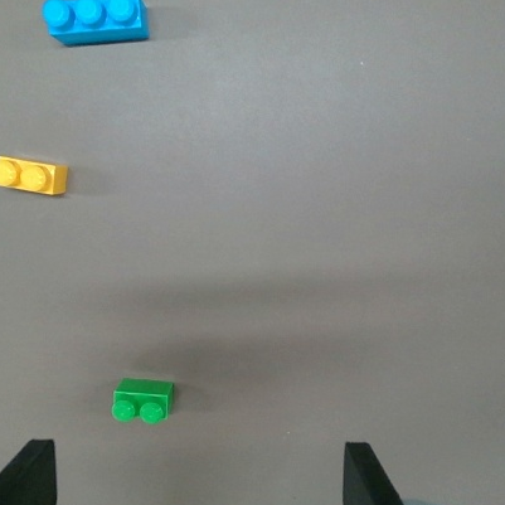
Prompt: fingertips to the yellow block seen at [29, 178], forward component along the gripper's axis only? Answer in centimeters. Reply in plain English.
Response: Projected onto the approach axis, the distance from the fingertips to the yellow block seen at [29, 178] comes to 34.9 cm.

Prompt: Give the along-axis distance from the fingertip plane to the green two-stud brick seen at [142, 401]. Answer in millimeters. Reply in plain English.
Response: The green two-stud brick seen at [142, 401] lies ahead of the gripper tips, along the gripper axis, by 380 mm.

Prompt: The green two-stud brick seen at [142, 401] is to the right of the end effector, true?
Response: No.

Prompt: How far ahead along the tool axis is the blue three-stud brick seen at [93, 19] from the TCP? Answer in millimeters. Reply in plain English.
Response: Along the gripper's pointing direction, the blue three-stud brick seen at [93, 19] lies ahead of the fingertips by 331 mm.

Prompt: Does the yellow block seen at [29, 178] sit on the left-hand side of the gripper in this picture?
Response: Yes.

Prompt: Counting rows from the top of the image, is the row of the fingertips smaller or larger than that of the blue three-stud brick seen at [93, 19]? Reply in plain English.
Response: The row number is larger for the fingertips.

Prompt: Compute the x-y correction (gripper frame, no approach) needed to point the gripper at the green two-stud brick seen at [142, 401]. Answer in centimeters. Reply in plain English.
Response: The alignment correction needed for the green two-stud brick seen at [142, 401] in the gripper frame is 9.3 cm to the left and 12.3 cm down.

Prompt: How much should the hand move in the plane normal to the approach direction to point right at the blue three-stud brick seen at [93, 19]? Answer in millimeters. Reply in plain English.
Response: The in-plane displacement from the gripper axis to the blue three-stud brick seen at [93, 19] amounts to 125 mm to the left and 275 mm up.

